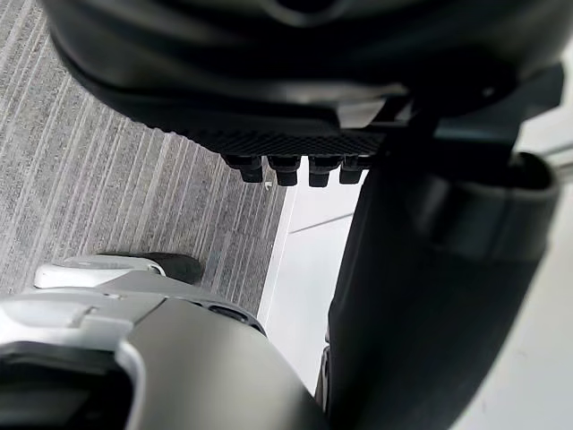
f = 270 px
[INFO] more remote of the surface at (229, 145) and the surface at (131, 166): the surface at (131, 166)
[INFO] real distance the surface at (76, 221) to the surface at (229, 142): 58 centimeters
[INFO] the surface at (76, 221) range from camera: 50 centimeters
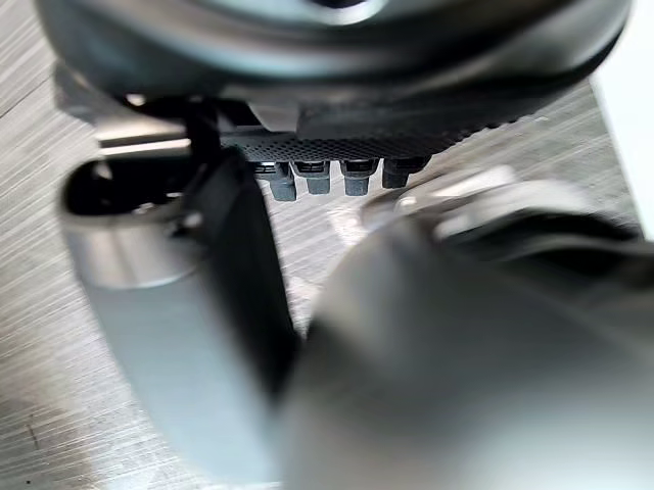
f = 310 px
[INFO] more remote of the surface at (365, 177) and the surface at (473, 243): the surface at (365, 177)
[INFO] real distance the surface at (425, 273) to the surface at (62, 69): 7 centimeters
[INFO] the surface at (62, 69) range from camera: 4 centimeters
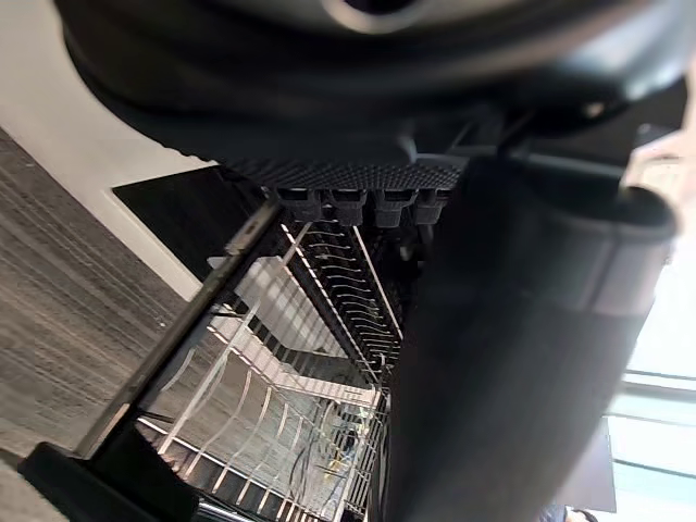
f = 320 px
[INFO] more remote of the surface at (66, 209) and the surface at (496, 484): the surface at (66, 209)
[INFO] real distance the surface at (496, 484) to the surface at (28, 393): 78 centimeters
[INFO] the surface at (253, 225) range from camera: 31 centimeters
